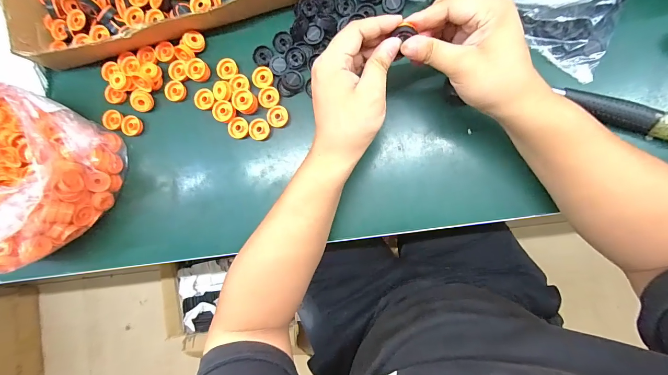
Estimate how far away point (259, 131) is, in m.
0.384
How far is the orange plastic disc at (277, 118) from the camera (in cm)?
38.3
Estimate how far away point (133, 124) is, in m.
0.406
